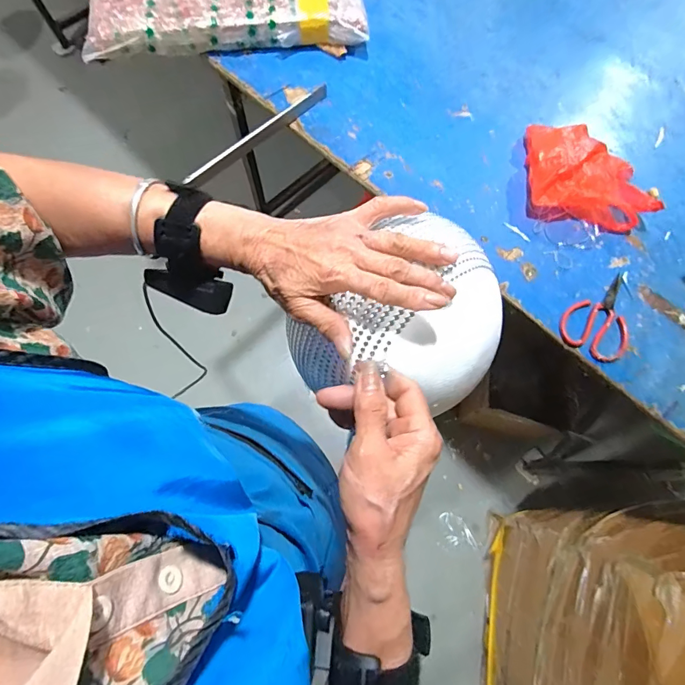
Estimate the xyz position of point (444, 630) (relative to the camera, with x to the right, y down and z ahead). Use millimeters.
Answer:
(305, 859, 1219)

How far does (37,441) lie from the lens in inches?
7.56

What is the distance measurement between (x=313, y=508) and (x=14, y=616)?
0.28m

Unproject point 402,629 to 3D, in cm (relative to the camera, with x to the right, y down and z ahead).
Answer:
(3.5, 16.5, 23.5)

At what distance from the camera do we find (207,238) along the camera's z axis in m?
0.31

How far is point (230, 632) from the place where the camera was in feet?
0.65

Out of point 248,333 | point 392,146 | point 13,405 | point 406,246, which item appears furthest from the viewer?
point 248,333

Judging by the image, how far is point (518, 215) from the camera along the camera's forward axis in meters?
0.71

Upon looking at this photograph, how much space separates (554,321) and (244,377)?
97.0cm

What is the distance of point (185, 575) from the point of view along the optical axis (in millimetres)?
209

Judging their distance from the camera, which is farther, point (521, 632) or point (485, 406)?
point (485, 406)

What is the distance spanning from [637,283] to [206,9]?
3.024 ft

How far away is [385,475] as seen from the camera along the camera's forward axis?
23.8 cm

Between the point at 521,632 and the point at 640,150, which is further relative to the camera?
the point at 521,632

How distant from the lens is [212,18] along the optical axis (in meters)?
0.78

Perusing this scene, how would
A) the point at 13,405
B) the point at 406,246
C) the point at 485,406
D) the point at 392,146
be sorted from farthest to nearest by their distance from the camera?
the point at 485,406, the point at 392,146, the point at 406,246, the point at 13,405

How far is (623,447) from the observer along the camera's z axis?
4.082 ft

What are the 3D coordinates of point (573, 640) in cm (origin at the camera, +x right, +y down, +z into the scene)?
(40.4, 52.1, 71.5)

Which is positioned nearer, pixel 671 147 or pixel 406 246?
pixel 406 246

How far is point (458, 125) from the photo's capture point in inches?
31.03

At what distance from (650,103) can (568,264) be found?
0.42 metres

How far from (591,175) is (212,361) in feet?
3.95

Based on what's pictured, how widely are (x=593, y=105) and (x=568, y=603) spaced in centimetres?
95.3
